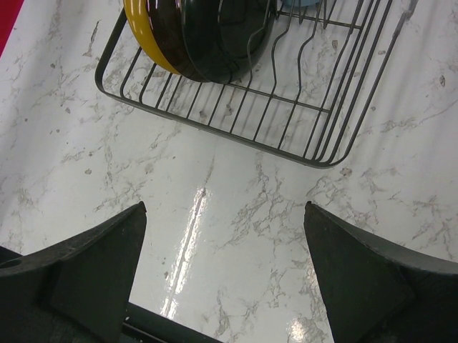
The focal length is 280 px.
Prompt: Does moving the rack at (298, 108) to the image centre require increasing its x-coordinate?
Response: no

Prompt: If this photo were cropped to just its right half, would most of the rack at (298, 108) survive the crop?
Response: yes

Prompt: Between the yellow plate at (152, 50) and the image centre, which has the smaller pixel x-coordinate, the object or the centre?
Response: the object

